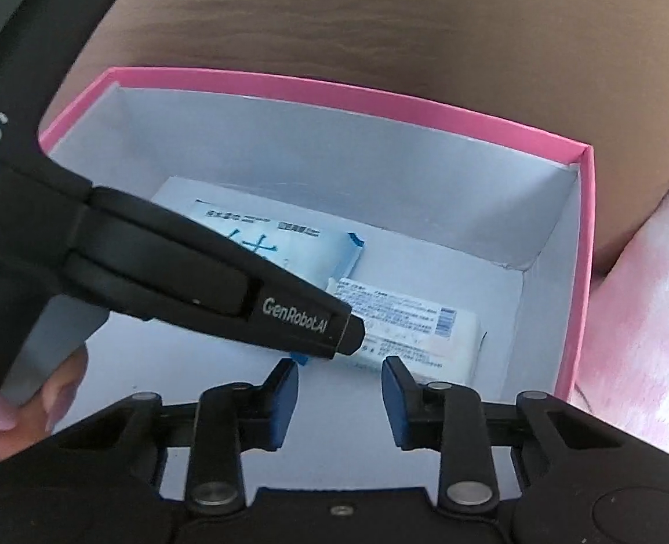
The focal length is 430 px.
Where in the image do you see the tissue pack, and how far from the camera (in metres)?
[415, 329], 0.215 metres

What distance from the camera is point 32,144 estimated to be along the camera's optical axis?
0.066 meters

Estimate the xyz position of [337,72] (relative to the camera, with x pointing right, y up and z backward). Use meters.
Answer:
(0.001, 0.094, -0.189)

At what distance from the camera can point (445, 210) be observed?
0.754 ft

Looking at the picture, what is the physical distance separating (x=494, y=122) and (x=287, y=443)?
186 millimetres

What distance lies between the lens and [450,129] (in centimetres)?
18.1

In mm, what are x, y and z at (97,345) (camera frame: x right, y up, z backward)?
(-159, -49, -256)

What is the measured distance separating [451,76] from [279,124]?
0.100 metres

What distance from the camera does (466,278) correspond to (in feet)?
0.813

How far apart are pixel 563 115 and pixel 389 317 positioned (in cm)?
13.0

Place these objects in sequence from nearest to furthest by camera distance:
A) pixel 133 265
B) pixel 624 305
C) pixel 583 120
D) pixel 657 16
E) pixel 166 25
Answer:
pixel 133 265 → pixel 657 16 → pixel 583 120 → pixel 624 305 → pixel 166 25

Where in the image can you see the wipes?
[288,242]

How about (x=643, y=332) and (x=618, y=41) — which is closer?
(x=618, y=41)

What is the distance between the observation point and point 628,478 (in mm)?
51

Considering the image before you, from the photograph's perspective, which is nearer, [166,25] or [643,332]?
[643,332]

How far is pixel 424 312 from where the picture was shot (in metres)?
0.219

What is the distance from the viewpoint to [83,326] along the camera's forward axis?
0.321ft

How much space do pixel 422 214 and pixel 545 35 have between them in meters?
0.126

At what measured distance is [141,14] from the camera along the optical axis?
0.715 ft
